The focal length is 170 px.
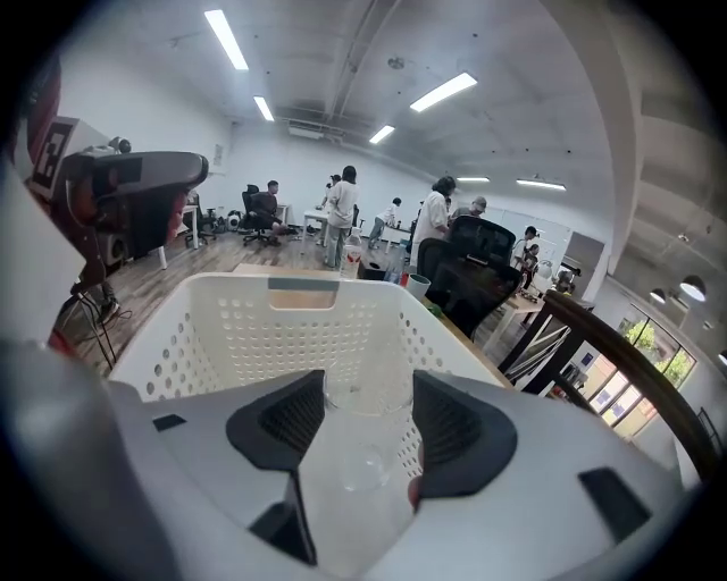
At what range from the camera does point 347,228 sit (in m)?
2.726

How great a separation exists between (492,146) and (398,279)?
5.196 metres

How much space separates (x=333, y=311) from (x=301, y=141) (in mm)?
5941

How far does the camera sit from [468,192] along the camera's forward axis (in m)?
5.145

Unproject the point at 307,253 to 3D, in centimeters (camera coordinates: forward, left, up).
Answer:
(331.2, 124.3, 70.5)

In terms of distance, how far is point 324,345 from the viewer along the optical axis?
234mm

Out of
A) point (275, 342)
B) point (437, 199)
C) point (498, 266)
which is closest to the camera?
point (275, 342)

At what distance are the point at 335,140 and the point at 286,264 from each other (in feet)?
13.448

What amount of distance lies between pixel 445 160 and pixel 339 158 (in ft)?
11.807

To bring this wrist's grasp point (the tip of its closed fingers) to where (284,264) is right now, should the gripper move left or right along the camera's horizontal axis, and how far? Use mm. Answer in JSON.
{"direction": "left", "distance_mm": 1334}

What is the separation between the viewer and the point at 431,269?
0.800 m

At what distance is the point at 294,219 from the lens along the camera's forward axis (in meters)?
4.911

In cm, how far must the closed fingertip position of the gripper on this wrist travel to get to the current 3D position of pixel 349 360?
17.2

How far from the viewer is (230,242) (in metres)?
2.959

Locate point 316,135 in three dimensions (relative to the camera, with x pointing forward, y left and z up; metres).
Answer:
(3.696, 1.450, 4.223)

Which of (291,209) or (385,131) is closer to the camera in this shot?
(385,131)

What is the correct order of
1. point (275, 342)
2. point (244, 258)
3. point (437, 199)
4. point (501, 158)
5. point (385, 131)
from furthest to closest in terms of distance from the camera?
point (501, 158), point (385, 131), point (244, 258), point (437, 199), point (275, 342)

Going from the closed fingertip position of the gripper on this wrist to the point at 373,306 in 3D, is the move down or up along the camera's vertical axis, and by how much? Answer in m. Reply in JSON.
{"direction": "up", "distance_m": 0.027}

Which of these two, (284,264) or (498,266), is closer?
(498,266)

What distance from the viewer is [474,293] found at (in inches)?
28.76

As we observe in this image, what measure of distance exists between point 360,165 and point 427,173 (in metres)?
2.299

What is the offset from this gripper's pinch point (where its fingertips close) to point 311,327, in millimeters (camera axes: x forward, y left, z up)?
(109, 68, 2)

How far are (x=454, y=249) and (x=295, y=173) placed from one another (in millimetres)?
5431

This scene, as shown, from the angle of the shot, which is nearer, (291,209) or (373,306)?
(373,306)

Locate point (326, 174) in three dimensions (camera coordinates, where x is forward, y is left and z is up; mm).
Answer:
(4503, 1267, 3423)

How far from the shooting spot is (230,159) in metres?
3.500

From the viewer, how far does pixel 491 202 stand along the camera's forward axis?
440.6 centimetres
